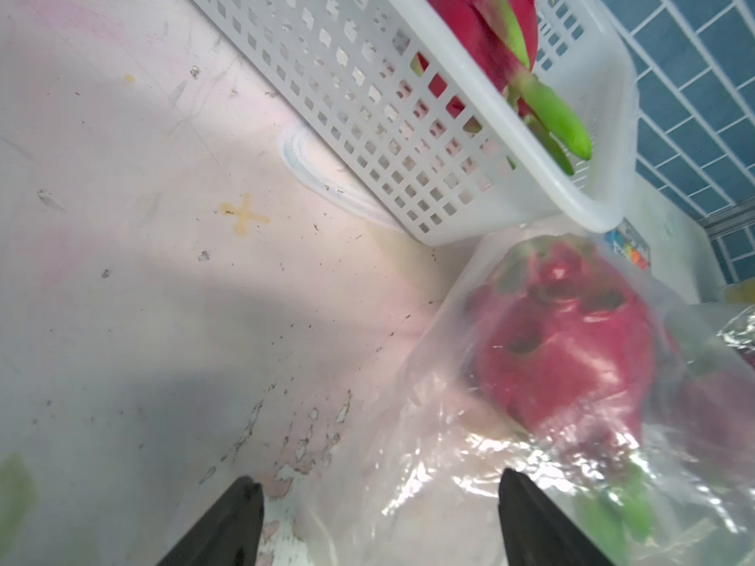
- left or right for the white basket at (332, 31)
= left
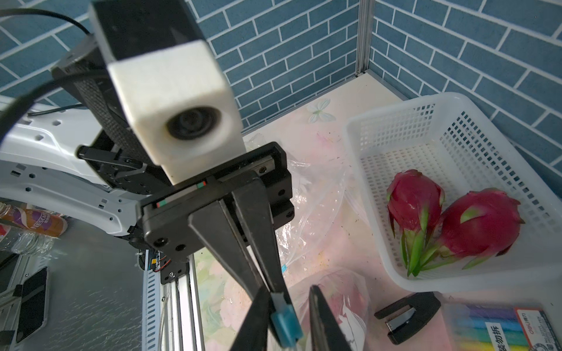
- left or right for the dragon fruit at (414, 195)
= right
